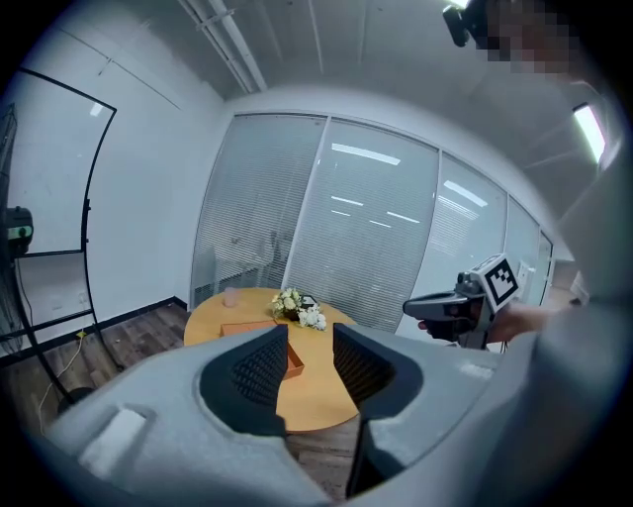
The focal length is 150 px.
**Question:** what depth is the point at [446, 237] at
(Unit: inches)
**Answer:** 44.0 inches

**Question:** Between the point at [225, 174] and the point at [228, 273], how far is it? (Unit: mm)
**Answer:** 1050 millimeters

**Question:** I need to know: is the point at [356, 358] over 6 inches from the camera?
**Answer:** No

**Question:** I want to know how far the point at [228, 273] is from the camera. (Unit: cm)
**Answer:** 141.1 centimeters

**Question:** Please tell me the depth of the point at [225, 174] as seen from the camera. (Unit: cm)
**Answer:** 134.4 centimeters

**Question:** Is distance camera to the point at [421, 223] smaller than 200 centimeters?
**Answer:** Yes

